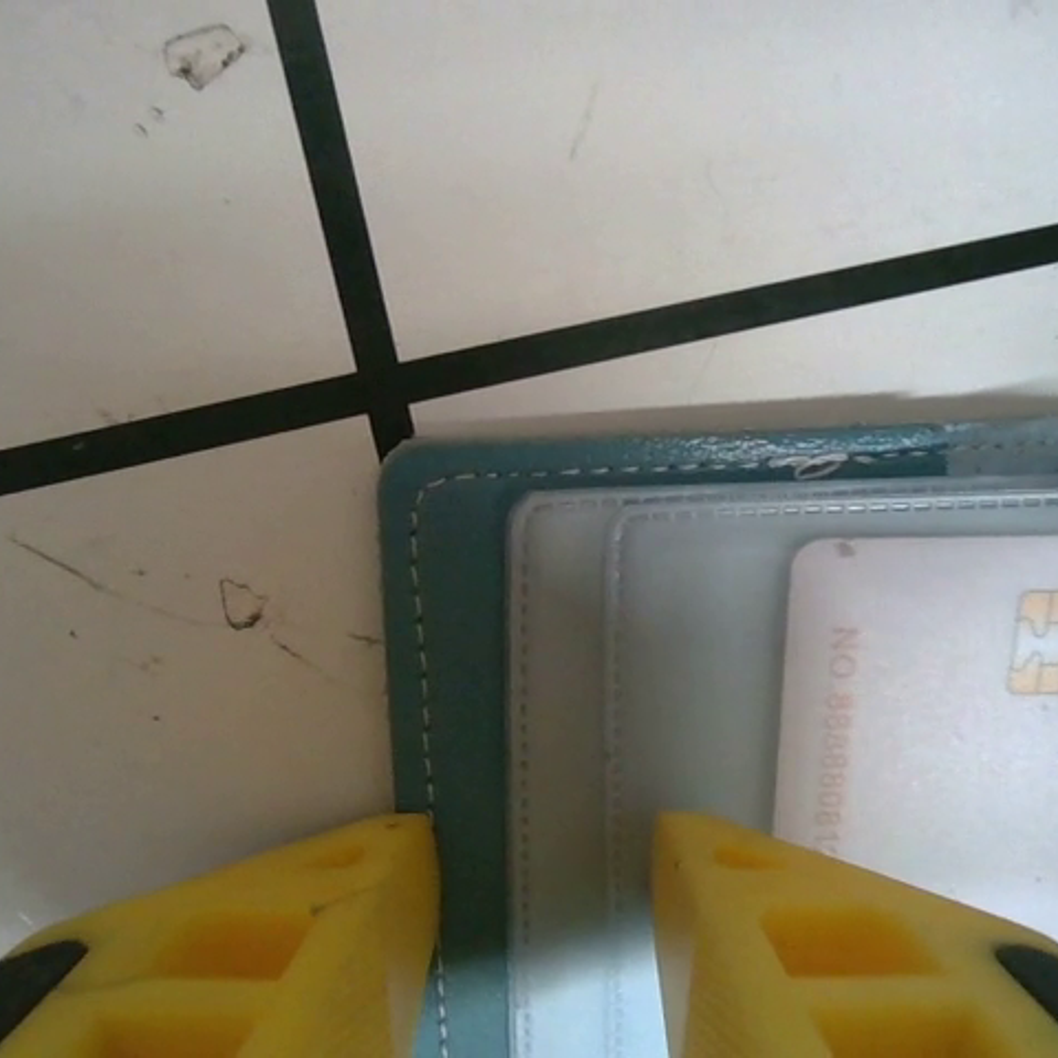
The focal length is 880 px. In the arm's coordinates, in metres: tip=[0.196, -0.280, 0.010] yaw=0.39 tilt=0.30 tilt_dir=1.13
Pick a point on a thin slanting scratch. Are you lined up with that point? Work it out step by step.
Thin slanting scratch: at (587, 111)
Spot straight below the gripper: (540, 851)
Offset right in the picture ≈ 0.005 m
Offset up in the picture ≈ 0.075 m
Picture right, in the arm's axes = (cos(yaw), sin(yaw)) = (cos(0.39), sin(0.39)) = (0.925, 0.380)
Picture up, in the arm's axes = (-sin(yaw), cos(yaw)) = (-0.380, 0.925)
Move = offset right · picture right + offset up · picture up = 0.005 · (0.925, 0.380) + 0.075 · (-0.380, 0.925) = (-0.024, 0.071) m
New position = tip + move = (0.196, -0.280) + (-0.024, 0.071) = (0.172, -0.209) m
Length of the move = √((-0.024)² + 0.071²) = 0.075 m
Lined up (within 0.02 m)? 0.075 ≥ 0.02, so no
